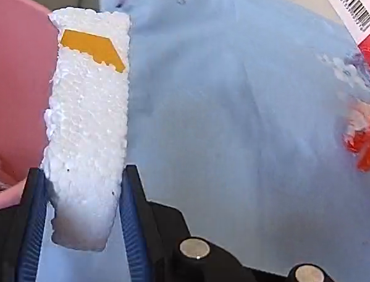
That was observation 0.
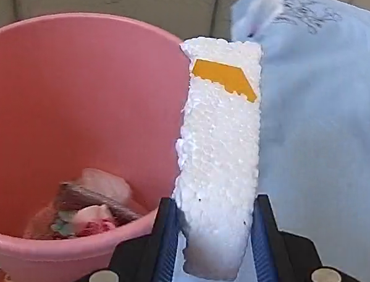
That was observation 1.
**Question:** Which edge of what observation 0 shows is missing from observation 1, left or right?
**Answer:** Right

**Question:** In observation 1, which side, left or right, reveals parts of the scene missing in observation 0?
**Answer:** Left

